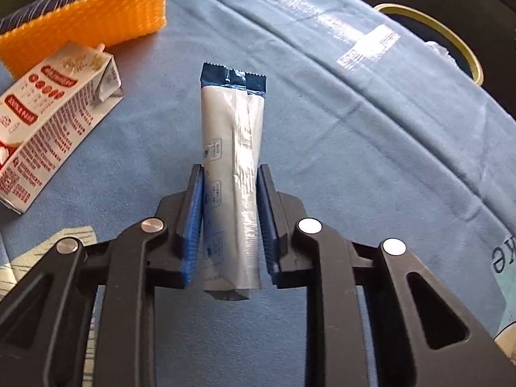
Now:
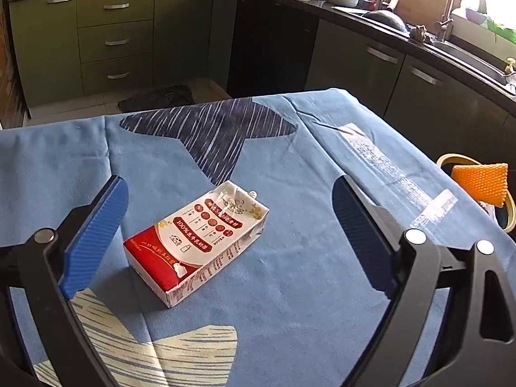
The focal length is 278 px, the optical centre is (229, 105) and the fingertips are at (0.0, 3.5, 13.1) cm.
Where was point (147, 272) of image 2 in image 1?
out of view
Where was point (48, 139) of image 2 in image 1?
out of view
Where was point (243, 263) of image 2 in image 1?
[99, 137]
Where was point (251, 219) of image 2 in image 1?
[89, 72]
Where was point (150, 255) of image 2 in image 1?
out of view
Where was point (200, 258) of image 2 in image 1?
[25, 134]
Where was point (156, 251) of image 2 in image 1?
out of view
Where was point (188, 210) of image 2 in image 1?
[21, 83]
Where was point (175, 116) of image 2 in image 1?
[37, 5]
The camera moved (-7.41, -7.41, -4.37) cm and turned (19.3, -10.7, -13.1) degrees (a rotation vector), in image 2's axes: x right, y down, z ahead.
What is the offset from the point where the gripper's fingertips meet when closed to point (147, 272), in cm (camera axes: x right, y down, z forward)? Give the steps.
Match in image 1: out of view, so can't triangulate
Estimated depth ~ 16.0 cm
Right of the camera ~ -5.6 cm
Down from the camera ~ 11.5 cm
Offset = (right, down, depth) - fingertips = (-5.6, 11.5, 16.0) - (0.0, 3.5, 13.1) = (-5.6, 8.0, 2.9) cm
Between the fingers? no
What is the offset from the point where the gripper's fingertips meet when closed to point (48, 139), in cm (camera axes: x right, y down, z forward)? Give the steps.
Match in image 1: out of view, so can't triangulate
Estimated depth ~ 28.2 cm
Right of the camera ~ -21.7 cm
Down from the camera ~ 4.0 cm
Offset = (right, down, depth) - fingertips = (-21.7, 4.0, 28.2) - (0.0, 3.5, 13.1) = (-21.7, 0.5, 15.1) cm
Between the fingers? no
